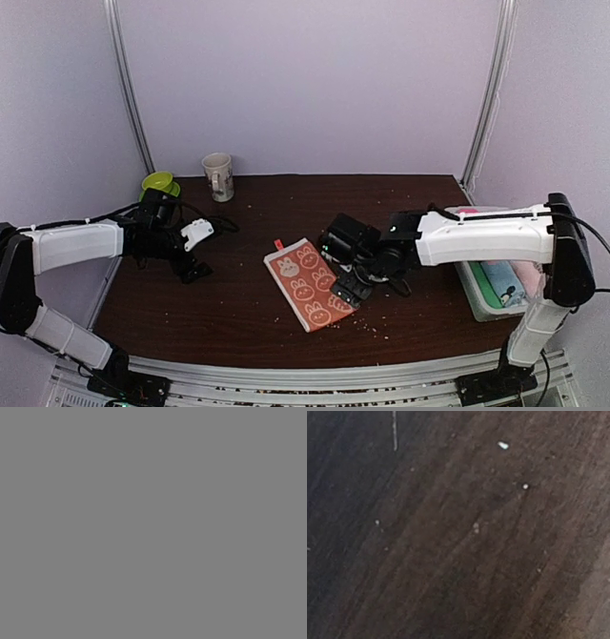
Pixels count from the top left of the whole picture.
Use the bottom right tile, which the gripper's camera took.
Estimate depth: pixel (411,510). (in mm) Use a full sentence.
From the viewpoint of this photo, pixel (411,510) is 188 millimeters away.
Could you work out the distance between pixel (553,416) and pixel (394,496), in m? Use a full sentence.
Measured in 3D, the distance from pixel (553,416) to pixel (394,496) is 0.084 meters.
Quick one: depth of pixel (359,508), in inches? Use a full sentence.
In this image, the depth of pixel (359,508) is roughly 7.7 inches.
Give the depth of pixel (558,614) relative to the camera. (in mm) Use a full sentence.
The distance from the camera to pixel (558,614) is 166 millimeters.
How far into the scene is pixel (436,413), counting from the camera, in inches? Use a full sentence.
In camera coordinates, pixel (436,413) has a depth of 7.4 inches.
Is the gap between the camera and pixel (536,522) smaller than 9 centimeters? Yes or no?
no
